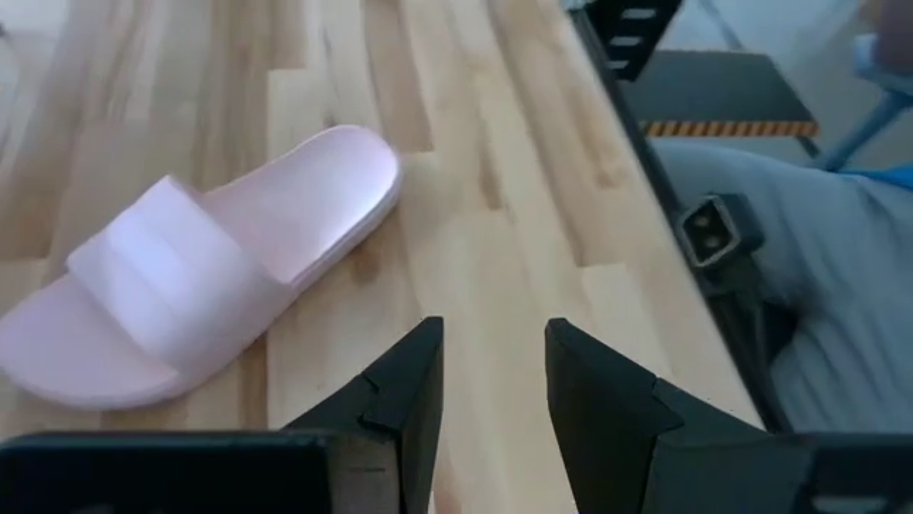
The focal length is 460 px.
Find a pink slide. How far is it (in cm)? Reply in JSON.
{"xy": [201, 263], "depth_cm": 24.5}
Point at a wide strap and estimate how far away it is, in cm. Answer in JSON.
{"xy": [186, 290], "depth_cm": 24.2}
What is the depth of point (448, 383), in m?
0.297
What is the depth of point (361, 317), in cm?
30.9
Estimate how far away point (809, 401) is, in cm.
33.0
